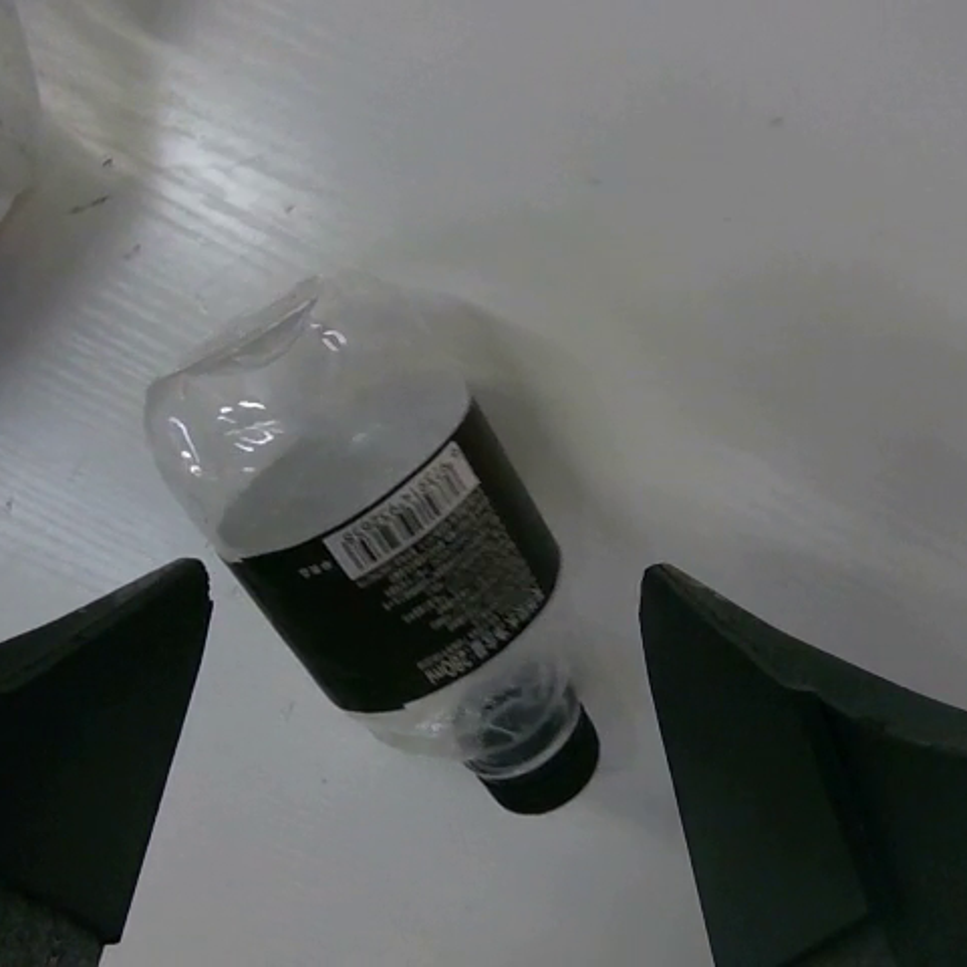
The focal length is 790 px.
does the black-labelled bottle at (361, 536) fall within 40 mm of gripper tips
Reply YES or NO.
YES.
